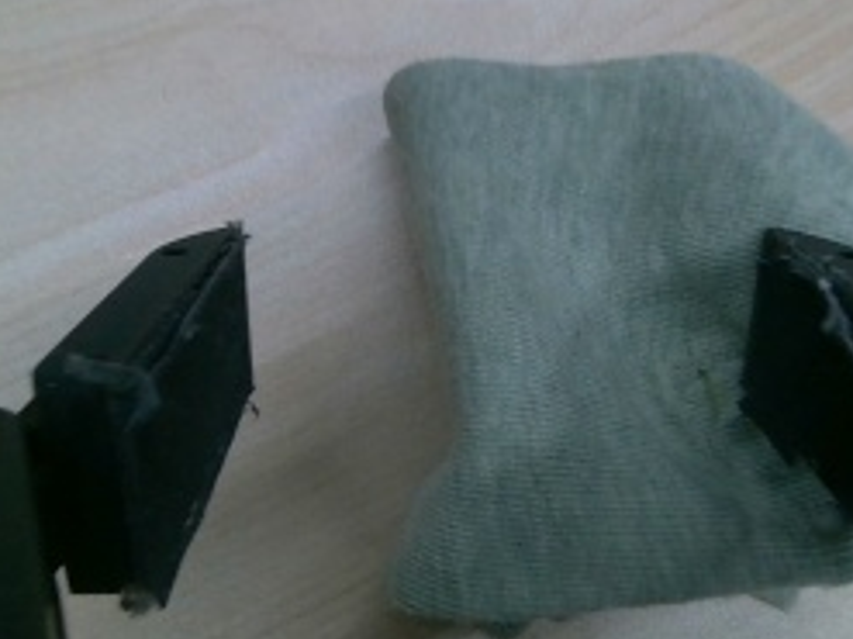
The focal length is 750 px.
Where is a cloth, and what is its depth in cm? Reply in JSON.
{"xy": [602, 177], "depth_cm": 11.5}
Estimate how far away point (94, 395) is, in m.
0.064
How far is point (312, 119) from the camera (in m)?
0.136
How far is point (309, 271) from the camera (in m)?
0.129
